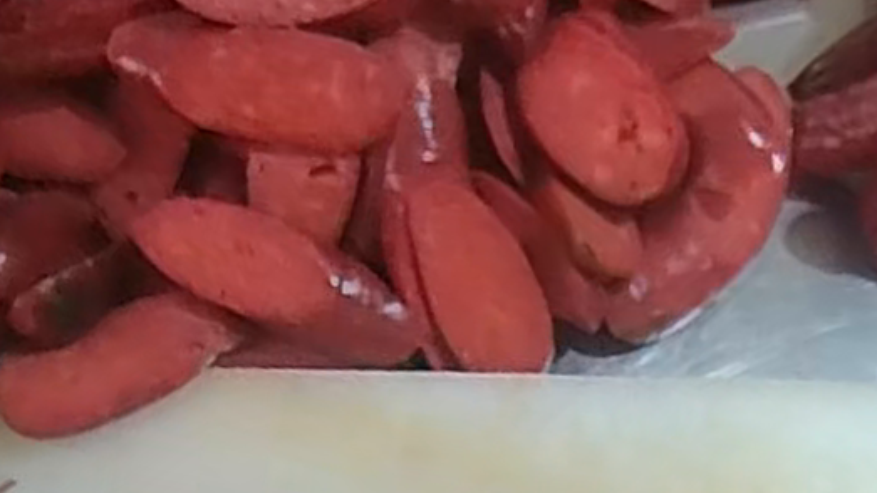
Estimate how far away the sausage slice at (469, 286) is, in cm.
43.0
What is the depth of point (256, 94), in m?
0.423
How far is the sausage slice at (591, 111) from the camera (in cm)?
44.6
